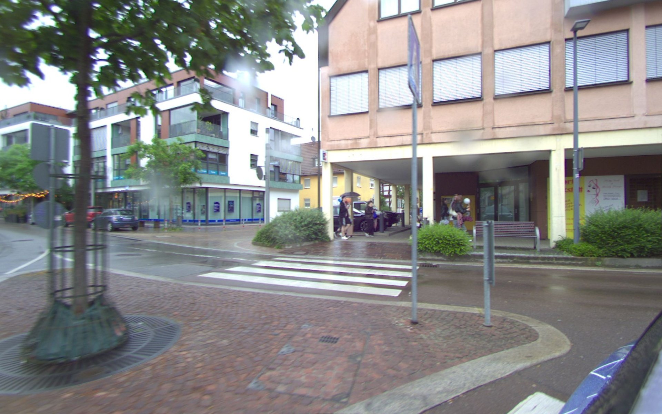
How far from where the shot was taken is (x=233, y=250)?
1190 centimetres

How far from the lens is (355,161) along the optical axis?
14.1 m

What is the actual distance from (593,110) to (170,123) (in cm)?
2756

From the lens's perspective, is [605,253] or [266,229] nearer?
[605,253]

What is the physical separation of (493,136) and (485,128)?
448 millimetres

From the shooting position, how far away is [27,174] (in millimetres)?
28777

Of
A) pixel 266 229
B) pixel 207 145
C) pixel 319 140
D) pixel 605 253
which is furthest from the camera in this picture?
pixel 207 145

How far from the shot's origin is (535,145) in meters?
11.0

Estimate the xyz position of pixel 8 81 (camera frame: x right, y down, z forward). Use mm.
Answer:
(-3987, -1466, 4289)

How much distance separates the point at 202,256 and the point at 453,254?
738 cm

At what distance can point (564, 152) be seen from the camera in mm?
10701

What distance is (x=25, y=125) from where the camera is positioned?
34.2 m

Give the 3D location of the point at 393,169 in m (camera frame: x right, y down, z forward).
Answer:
(3.30, -1.60, 16.81)

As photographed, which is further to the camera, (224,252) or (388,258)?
(224,252)

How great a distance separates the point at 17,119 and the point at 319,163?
3908 cm

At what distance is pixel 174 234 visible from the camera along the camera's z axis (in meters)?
19.5

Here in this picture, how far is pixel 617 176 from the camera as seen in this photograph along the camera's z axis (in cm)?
1243

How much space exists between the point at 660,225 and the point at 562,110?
4.06 m

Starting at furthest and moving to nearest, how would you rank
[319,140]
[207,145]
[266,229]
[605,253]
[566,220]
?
[207,145], [319,140], [266,229], [566,220], [605,253]

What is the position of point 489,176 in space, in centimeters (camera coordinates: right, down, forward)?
(901, -141, 1896)

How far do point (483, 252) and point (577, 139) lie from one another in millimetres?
3928

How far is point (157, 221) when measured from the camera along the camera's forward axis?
30.8 m

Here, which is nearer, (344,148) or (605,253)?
(605,253)
